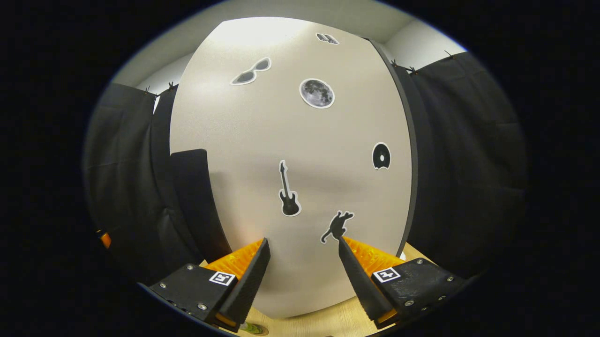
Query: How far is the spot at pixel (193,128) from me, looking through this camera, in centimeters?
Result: 11.8
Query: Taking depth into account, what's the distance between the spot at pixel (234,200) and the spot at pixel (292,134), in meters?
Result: 0.096
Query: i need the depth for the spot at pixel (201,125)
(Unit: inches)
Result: 4.8
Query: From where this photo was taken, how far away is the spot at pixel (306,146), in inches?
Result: 6.2
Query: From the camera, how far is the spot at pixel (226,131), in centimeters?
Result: 13.0
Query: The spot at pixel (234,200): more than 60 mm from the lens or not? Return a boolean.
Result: true
